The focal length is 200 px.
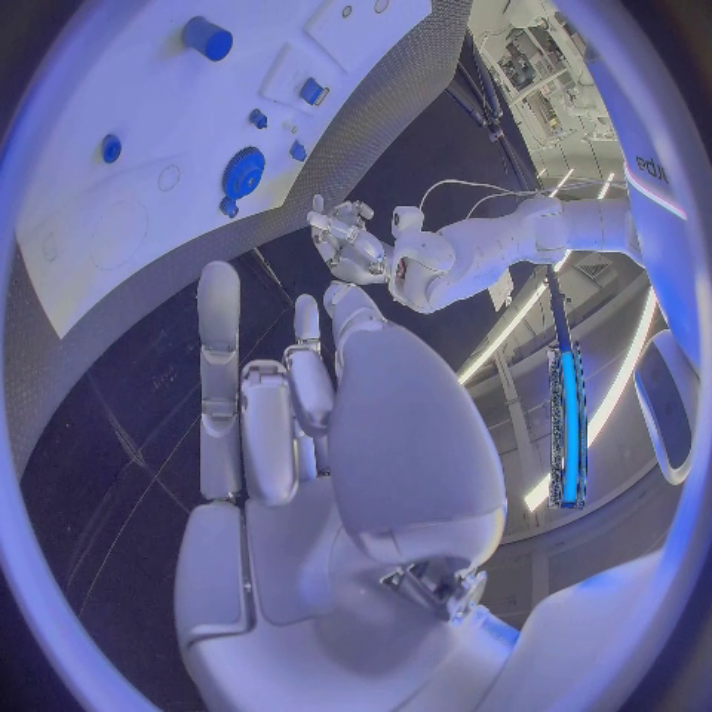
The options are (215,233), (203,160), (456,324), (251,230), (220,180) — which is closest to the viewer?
(203,160)

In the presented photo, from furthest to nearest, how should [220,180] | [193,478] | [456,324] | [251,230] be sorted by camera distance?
[456,324], [193,478], [251,230], [220,180]

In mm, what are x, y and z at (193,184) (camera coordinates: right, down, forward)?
(-165, -144, 142)

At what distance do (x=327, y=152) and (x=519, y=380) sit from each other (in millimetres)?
2687

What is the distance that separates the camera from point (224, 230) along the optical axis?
256 millimetres

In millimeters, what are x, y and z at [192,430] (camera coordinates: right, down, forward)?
(-550, 212, 549)

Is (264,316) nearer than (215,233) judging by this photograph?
No

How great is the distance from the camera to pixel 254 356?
0.77 m

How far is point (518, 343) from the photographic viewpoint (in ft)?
7.35

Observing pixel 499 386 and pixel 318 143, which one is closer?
pixel 318 143

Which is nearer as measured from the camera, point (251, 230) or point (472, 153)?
point (251, 230)

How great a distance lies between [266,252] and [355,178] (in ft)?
2.03

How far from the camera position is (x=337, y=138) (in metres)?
0.30

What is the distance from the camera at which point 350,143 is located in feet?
1.14

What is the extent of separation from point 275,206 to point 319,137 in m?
0.14

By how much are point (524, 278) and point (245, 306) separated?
1572 mm

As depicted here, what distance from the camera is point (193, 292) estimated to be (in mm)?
630

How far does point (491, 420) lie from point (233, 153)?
2733 mm

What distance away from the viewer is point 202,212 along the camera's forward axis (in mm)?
184

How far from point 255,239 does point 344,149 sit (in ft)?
0.84

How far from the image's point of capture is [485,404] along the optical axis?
219.7cm

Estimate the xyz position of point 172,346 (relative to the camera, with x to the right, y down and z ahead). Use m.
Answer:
(-0.629, -0.025, 0.544)

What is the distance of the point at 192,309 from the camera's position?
0.62 meters
